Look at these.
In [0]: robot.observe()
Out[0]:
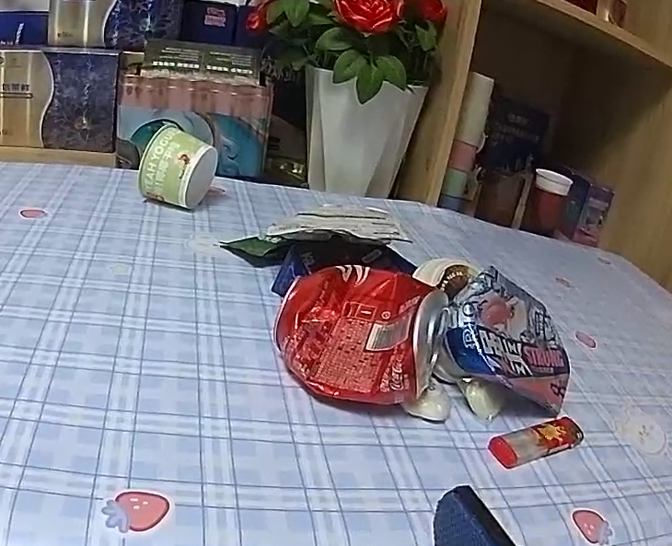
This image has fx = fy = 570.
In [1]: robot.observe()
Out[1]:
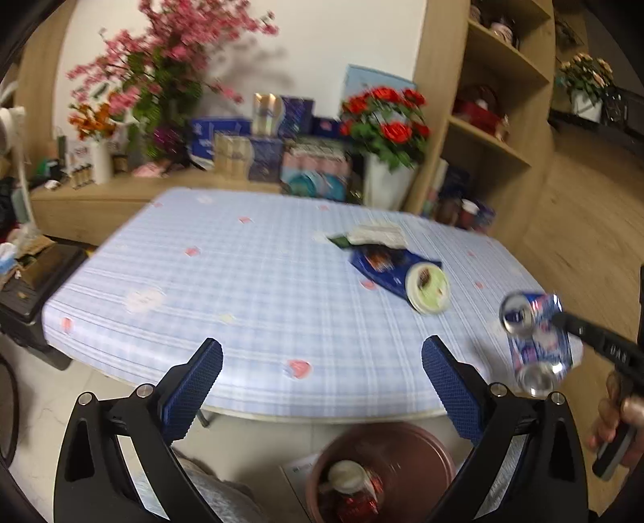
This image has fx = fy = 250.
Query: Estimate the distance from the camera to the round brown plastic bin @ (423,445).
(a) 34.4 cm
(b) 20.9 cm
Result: a
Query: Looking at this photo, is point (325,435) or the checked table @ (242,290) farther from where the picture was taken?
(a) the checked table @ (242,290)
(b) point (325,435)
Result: b
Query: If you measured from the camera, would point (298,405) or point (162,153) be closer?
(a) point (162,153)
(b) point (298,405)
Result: b
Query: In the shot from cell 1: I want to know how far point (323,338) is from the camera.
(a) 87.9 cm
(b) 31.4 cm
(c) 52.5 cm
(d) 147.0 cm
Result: b
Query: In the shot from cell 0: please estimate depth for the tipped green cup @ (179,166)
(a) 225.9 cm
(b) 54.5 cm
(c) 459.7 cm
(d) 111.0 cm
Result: b
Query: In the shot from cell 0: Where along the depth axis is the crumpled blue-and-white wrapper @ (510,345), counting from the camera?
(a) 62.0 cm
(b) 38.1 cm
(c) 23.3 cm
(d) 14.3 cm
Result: b
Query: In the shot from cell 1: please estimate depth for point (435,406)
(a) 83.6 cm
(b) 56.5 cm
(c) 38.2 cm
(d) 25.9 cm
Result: d
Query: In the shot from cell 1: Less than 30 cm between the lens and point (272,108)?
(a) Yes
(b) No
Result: b
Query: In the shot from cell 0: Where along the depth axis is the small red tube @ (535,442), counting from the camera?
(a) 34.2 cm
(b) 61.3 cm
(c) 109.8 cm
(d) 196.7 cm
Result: a
